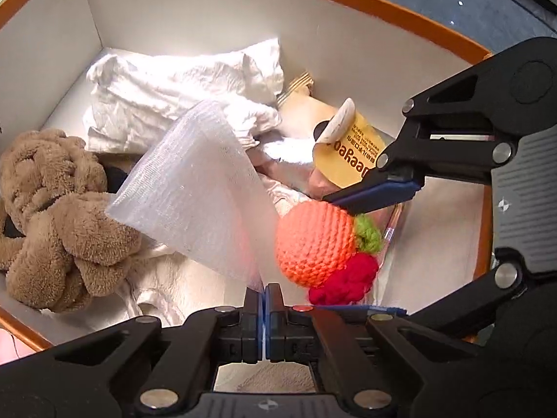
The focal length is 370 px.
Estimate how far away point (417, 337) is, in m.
0.087
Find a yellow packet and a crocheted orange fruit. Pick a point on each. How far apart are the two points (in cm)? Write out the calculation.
Yellow packet: at (345, 161), depth ≈ 20.5 cm
Crocheted orange fruit: at (315, 235), depth ≈ 16.2 cm
Gap across the image ≈ 4.5 cm
Depth gap = 20.5 − 16.2 = 4.3 cm
Distance = √(gap across the image² + depth gap²) = √(4.5² + 4.3²) = 6.2 cm
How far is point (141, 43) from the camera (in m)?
0.270
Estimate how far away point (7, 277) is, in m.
0.136
